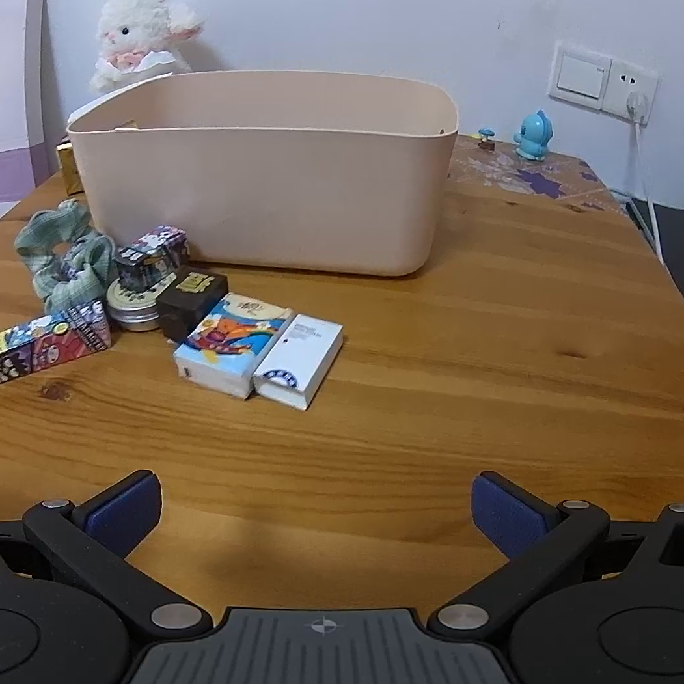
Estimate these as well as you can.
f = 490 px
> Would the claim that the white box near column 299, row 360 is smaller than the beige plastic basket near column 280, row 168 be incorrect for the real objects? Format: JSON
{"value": "no"}
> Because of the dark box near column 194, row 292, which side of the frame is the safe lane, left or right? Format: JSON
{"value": "right"}
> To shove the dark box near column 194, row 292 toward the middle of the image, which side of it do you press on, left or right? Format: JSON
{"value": "left"}
